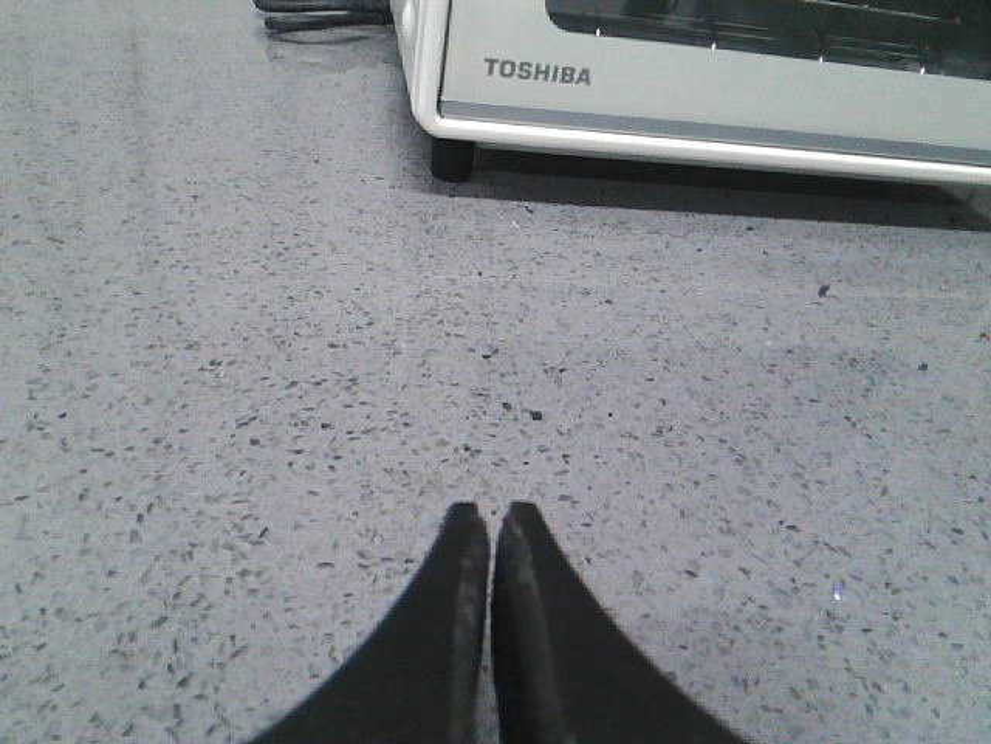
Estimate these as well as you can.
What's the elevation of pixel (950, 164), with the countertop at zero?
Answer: 3.6 cm
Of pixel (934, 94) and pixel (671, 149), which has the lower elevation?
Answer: pixel (671, 149)
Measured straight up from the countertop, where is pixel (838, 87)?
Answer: 5.9 cm
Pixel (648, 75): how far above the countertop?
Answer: 5.6 cm
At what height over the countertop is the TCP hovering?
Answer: 4.2 cm
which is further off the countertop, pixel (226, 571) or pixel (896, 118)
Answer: pixel (896, 118)
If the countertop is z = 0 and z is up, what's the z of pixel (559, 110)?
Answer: 4.0 cm
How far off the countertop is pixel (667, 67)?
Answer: 5.9 cm
